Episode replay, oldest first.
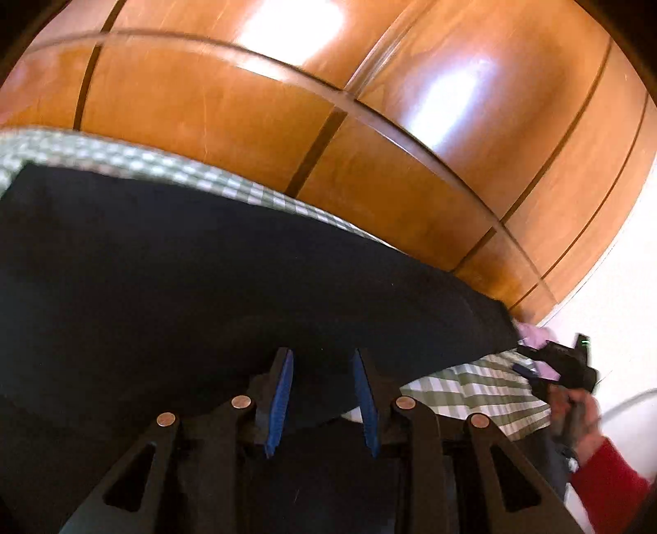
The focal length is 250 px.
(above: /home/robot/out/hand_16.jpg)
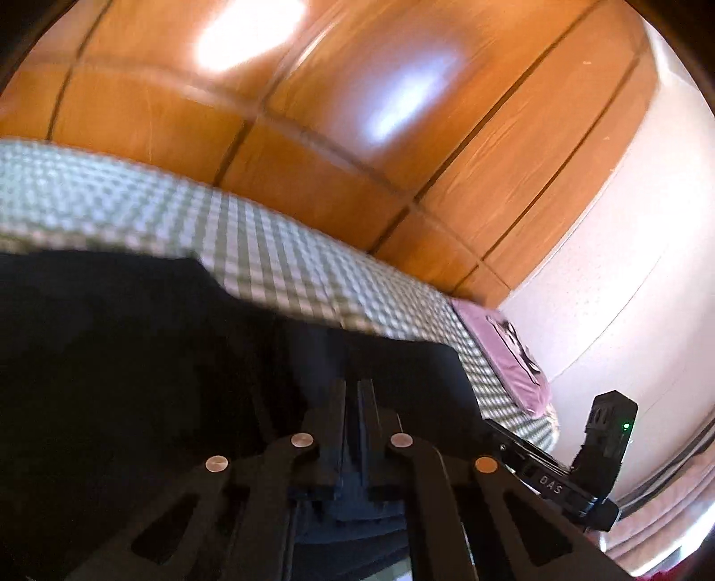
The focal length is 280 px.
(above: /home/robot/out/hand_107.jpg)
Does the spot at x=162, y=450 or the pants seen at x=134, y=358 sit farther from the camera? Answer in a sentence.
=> Out of the spot at x=162, y=450 and the pants seen at x=134, y=358, the one further from the camera is the pants seen at x=134, y=358.
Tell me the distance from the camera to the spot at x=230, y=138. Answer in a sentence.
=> Seen from the camera, the spot at x=230, y=138 lies at a depth of 36.5 cm.
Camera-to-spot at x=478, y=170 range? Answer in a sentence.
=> From the look of it, the spot at x=478, y=170 is 57.9 cm from the camera.
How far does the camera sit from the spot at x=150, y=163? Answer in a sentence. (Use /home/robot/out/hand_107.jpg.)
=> The range from the camera to the spot at x=150, y=163 is 32.7 cm.
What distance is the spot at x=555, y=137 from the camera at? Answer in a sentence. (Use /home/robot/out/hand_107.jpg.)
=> The spot at x=555, y=137 has a depth from the camera of 54.2 cm.
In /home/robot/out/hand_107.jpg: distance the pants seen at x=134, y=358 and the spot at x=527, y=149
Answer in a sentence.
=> The pants seen at x=134, y=358 and the spot at x=527, y=149 are 89.0 cm apart.
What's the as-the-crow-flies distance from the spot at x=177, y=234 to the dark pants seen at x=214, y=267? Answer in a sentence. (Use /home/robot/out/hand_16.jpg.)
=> Going straight from the spot at x=177, y=234 to the dark pants seen at x=214, y=267 covers 4.2 cm.
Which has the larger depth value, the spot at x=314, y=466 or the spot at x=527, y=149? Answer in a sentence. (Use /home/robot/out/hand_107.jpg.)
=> For the spot at x=314, y=466 versus the spot at x=527, y=149, the deeper object is the spot at x=527, y=149.
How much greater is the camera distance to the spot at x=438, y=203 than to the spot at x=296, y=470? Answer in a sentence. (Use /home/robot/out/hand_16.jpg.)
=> From the viewpoint, the spot at x=438, y=203 is farther than the spot at x=296, y=470 by approximately 29.0 cm.
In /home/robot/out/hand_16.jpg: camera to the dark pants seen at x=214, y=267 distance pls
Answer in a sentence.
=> From where the picture was taken, the dark pants seen at x=214, y=267 are about 16.3 cm away.
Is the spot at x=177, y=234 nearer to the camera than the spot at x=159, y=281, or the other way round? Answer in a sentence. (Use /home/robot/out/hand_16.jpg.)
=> Comparing how far the spot at x=159, y=281 and the spot at x=177, y=234 are from the camera, the nearer is the spot at x=159, y=281.
